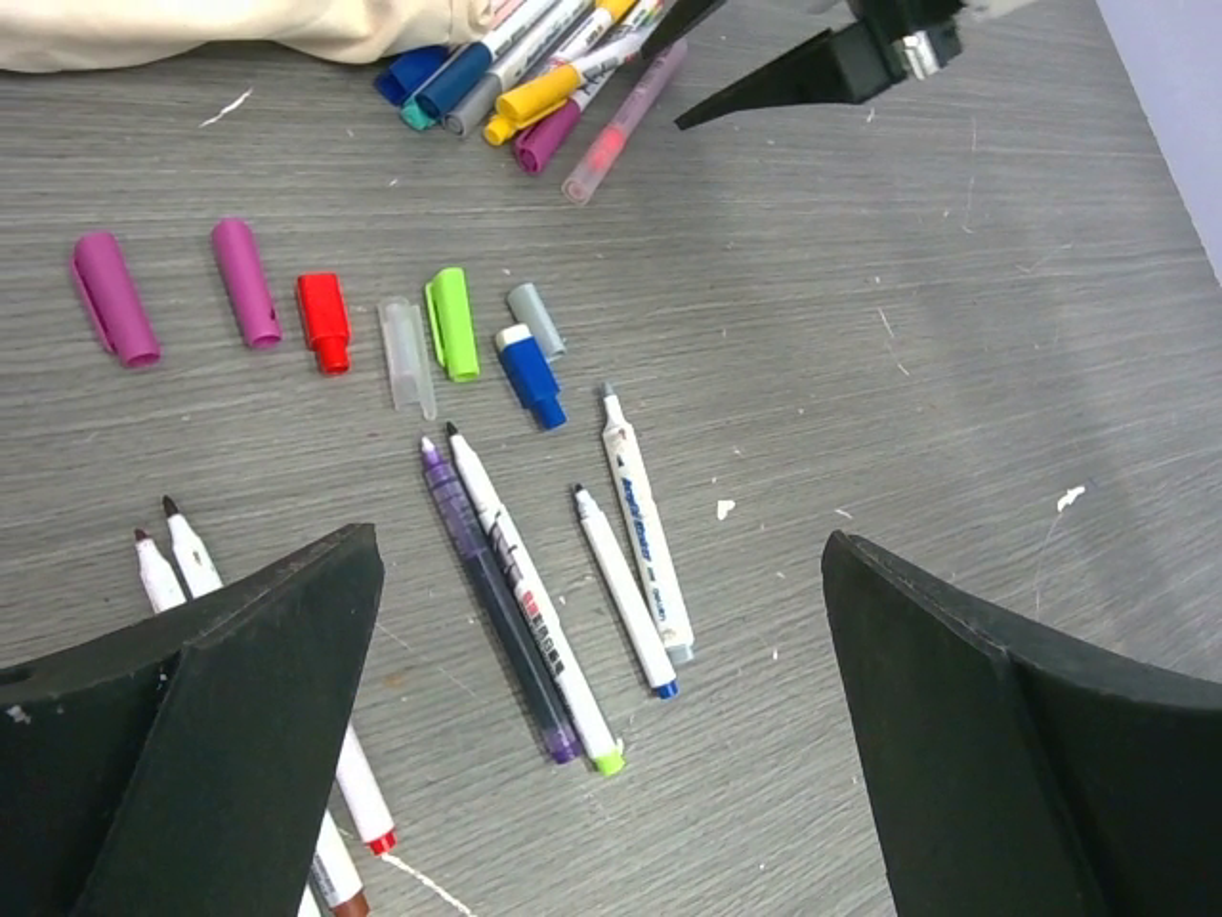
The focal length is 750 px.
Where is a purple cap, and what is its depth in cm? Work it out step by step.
Location: (100, 268)
Endpoints: (86, 237), (138, 367)
Size in pixels = √((138 - 86)² + (367 - 237)²) = 140 px
Actual size ≈ 4.2 cm
Depth = focal length × actual size / size in pixels = 750 × 4.2 / 140 = 22.5 cm
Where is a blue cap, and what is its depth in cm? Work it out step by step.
Location: (527, 371)
Endpoints: (507, 330), (556, 427)
Size in pixels = √((556 - 507)² + (427 - 330)²) = 109 px
Actual size ≈ 4.1 cm
Depth = focal length × actual size / size in pixels = 750 × 4.1 / 109 = 28.2 cm
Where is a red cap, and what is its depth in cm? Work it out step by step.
Location: (325, 316)
Endpoints: (316, 274), (336, 374)
Size in pixels = √((336 - 316)² + (374 - 274)²) = 102 px
Actual size ≈ 3.5 cm
Depth = focal length × actual size / size in pixels = 750 × 3.5 / 102 = 25.7 cm
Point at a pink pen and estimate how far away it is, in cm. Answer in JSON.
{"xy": [604, 151], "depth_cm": 32.4}
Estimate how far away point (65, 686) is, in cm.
6.8
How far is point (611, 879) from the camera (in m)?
0.252
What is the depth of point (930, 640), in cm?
10.0
